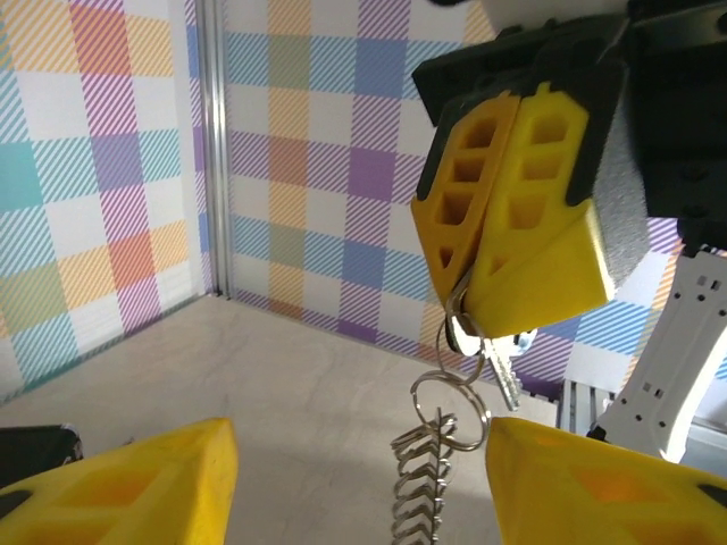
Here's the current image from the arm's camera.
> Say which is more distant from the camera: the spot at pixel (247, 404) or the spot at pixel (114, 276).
The spot at pixel (114, 276).
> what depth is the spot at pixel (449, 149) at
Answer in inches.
5.1 inches.
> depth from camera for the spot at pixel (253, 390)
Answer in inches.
27.1 inches.
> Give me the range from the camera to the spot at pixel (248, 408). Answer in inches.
25.6 inches.
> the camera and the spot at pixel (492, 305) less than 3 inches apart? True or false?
False.
